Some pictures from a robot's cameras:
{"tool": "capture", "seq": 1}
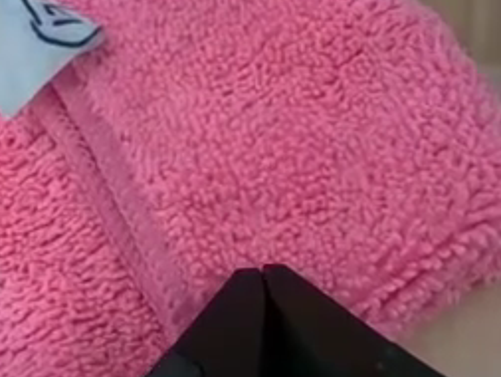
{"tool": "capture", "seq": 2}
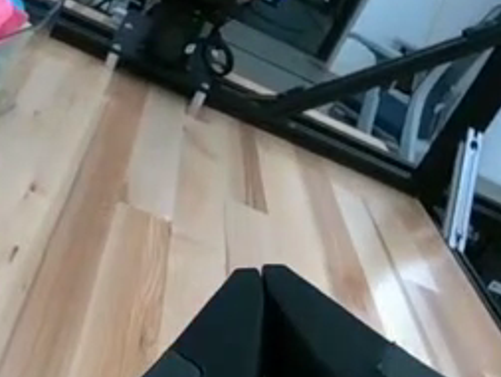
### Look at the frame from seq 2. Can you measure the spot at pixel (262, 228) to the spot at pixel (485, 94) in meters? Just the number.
0.384

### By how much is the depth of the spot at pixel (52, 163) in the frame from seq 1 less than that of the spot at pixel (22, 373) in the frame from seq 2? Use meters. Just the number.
0.160

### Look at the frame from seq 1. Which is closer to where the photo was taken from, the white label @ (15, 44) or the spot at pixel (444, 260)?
spot at pixel (444, 260)

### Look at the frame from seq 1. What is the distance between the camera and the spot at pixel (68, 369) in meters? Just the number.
0.114

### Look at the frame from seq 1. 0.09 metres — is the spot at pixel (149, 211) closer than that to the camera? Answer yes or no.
No

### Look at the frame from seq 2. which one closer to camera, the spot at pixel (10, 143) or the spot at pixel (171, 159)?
spot at pixel (10, 143)

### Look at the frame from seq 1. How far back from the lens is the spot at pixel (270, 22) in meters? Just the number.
0.139

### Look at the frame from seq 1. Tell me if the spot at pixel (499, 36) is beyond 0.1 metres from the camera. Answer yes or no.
Yes

